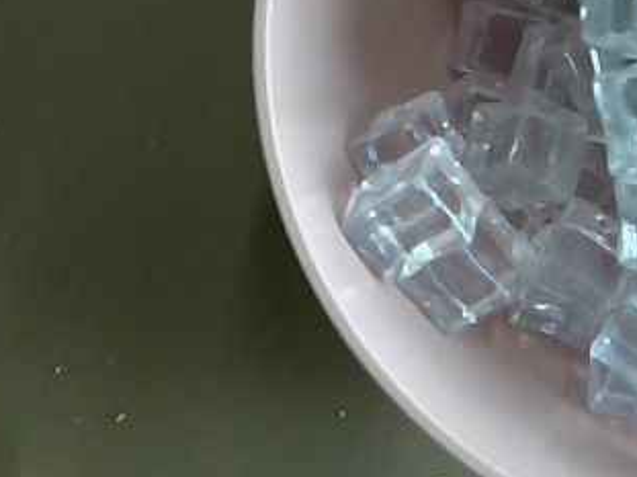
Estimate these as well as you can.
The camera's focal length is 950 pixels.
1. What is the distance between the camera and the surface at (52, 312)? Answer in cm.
30.1
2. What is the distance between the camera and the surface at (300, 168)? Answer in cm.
19.8
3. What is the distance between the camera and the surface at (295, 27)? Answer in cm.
19.7
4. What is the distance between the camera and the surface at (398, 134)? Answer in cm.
22.7
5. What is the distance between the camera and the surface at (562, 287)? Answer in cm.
22.6
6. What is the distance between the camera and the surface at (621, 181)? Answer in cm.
19.6
